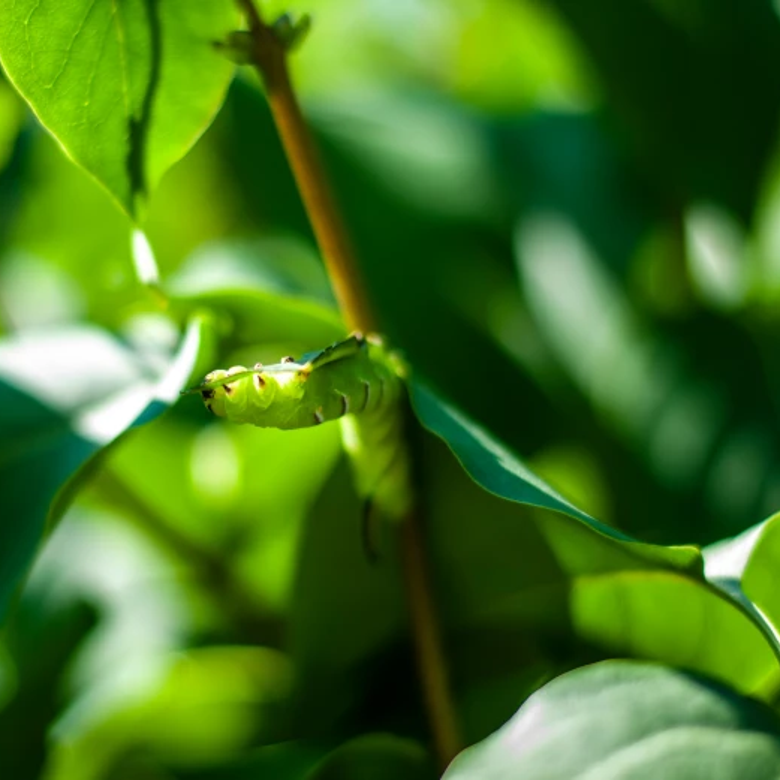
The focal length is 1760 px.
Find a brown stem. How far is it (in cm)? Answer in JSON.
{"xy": [430, 644], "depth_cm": 18.1}
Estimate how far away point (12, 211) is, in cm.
27.6
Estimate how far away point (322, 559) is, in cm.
18.7
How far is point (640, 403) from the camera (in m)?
0.24
